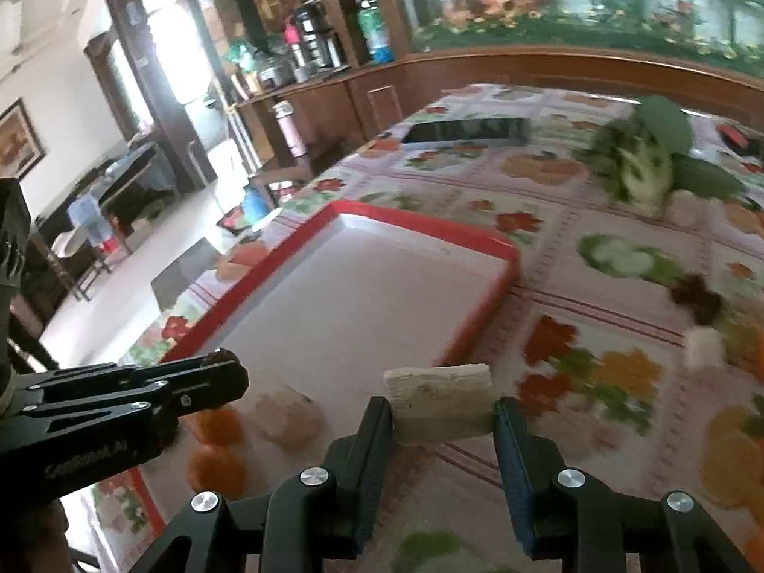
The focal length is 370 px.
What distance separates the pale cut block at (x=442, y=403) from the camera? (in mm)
116 mm
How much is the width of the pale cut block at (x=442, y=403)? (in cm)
3.3 cm
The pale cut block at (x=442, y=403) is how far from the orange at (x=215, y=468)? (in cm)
15.4 cm
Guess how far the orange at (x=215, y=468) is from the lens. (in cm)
17.2 cm
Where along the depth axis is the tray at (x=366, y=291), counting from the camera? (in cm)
28.5 cm
